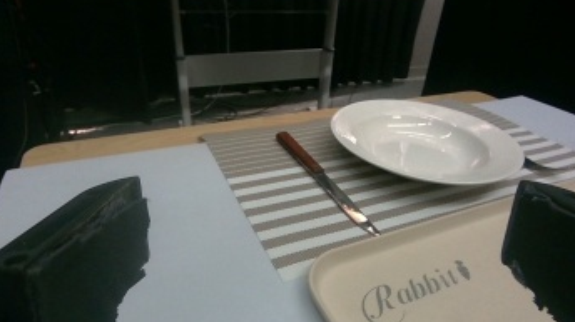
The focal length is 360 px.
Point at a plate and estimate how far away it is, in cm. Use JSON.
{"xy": [422, 140], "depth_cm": 46.3}
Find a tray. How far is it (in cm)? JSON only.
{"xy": [432, 316], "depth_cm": 24.3}
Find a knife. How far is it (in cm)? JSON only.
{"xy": [286, 140], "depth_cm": 44.0}
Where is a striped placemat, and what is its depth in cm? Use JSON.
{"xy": [301, 226], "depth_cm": 32.0}
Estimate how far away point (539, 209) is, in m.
0.074
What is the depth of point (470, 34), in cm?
135.4
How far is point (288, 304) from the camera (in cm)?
24.9
